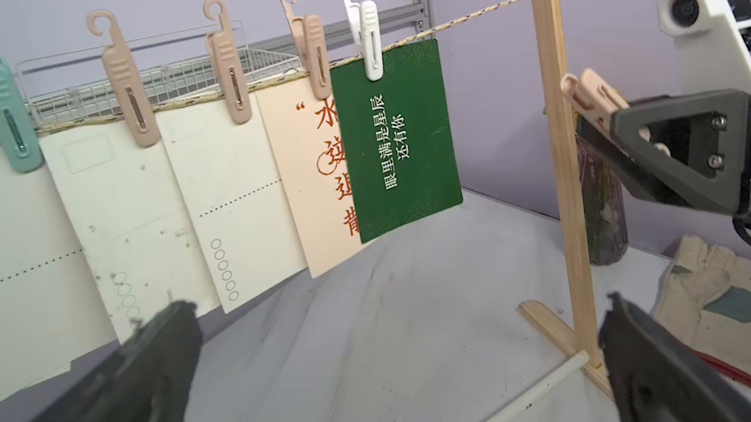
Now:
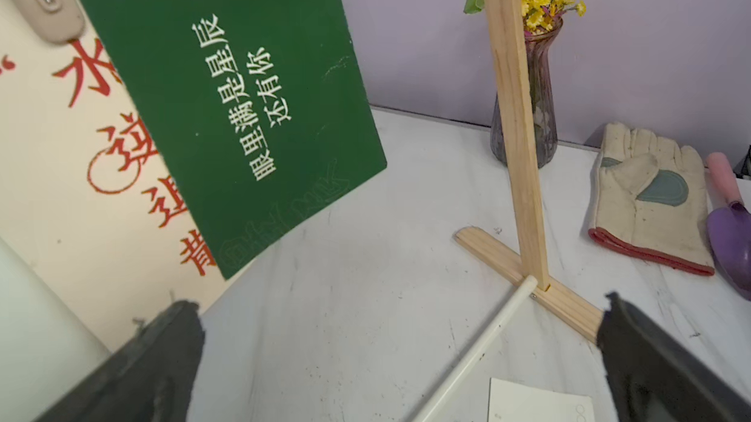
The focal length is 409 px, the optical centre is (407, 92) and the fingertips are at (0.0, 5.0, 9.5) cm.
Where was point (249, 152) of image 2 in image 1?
[385, 171]
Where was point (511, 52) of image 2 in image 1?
[564, 144]
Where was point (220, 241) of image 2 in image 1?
[363, 219]
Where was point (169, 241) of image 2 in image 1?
[341, 209]
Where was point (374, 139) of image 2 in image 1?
[455, 182]
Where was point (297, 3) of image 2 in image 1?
[421, 93]
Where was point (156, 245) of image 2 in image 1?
[335, 209]
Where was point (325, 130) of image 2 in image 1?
[427, 168]
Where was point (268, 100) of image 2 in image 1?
[398, 143]
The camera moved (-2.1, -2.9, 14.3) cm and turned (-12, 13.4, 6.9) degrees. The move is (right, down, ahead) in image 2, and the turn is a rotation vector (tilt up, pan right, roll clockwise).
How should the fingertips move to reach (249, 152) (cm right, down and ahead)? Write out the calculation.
Same point in image 1: (385, 171)
Lens distortion: small, but non-square pixels can throw off triangulation
Estimated depth ≈ 19.0 cm
Right of the camera ≈ -7.4 cm
Down from the camera ≈ 2.6 cm
Offset = (right, down, depth) - fingertips = (-7.4, 2.6, 19.0) - (0.0, 5.0, 9.5) = (-7.4, -2.4, 9.5) cm
Would the fingertips close on that exact spot? no
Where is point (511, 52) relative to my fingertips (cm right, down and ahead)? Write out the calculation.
Same point in image 1: (564, 144)
Lens distortion: small
With the camera's turn undone = (564, 144) rotated by (12, -13.4, -6.9) degrees = (461, 45)
Disparity in x = 461 - 511 = -50 px
Pixels from centre = 461 - 407 = 54 px
Depth = (focal length * move right - pixels from centre * move ahead) / disparity = (409 * (-2.1) - 54 * 14.3) / (-50) = (-858.9 - 772.2) / (-50) = -1631.1 / (-50) = 32.6 cm
Right of the camera ≈ 8.3 cm
Down from the camera ≈ -2.9 cm
Offset = (right, down, depth) - fingertips = (8.3, -2.9, 32.6) - (0.0, 5.0, 9.5) = (8.3, -7.9, 23.1) cm
Would the fingertips close on that exact spot? no
